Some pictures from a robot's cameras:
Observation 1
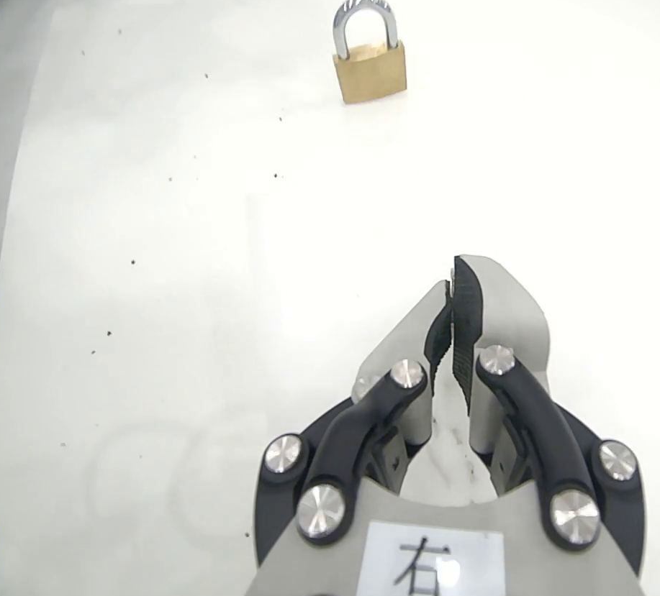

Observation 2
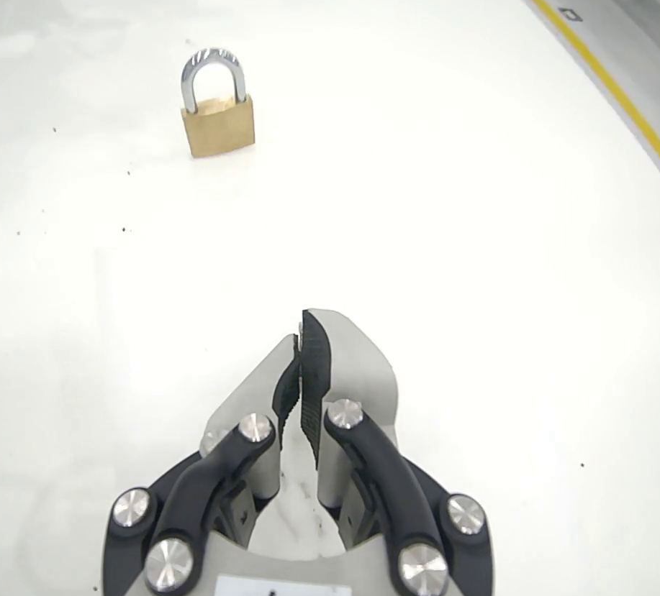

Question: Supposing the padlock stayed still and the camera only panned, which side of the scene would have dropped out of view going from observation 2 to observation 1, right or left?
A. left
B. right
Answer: B.

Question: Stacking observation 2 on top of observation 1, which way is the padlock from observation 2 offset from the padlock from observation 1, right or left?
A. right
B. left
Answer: B.

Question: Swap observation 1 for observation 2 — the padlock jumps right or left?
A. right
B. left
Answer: B.

